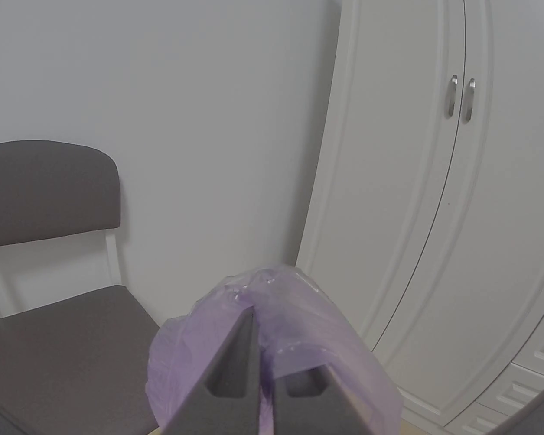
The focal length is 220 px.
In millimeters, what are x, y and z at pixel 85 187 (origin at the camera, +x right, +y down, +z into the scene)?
(-408, -56, 393)

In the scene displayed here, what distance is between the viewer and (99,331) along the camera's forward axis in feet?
1.23

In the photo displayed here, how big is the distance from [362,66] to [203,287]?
96.5 cm

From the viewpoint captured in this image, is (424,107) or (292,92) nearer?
(424,107)

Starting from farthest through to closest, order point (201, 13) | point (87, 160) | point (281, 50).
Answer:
point (281, 50)
point (201, 13)
point (87, 160)

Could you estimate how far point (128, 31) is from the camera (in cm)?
35.6

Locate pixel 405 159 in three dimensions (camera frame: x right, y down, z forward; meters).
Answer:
(0.365, -0.152, 0.548)

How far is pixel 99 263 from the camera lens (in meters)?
0.53

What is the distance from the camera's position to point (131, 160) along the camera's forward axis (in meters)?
0.50

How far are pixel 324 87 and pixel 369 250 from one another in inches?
30.75

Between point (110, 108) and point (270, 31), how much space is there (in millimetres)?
594

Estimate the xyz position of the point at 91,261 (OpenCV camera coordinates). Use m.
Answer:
(-0.496, 0.133, 0.509)

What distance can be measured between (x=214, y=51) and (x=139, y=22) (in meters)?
0.23

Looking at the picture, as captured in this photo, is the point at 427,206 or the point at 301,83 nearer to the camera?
the point at 427,206

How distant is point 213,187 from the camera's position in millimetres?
721

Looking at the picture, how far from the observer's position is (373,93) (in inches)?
22.22

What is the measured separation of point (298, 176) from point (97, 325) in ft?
3.10

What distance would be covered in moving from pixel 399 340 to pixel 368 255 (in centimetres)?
30.1

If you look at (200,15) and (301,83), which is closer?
(200,15)

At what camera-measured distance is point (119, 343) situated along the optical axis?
368 mm

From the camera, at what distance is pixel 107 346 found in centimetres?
34.9

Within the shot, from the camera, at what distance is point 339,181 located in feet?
2.29

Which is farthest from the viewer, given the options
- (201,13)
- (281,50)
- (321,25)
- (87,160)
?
(321,25)
